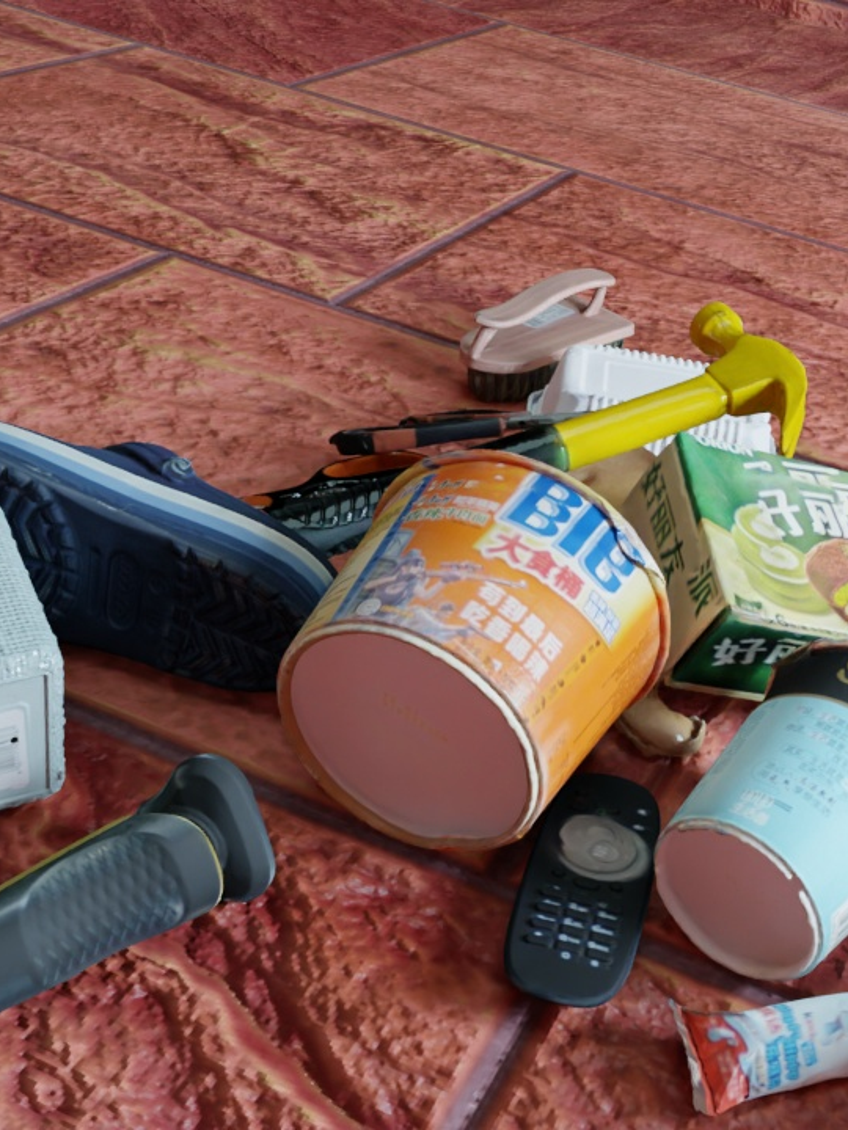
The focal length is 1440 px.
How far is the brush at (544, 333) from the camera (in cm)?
101.8
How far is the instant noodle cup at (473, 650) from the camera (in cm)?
61.4
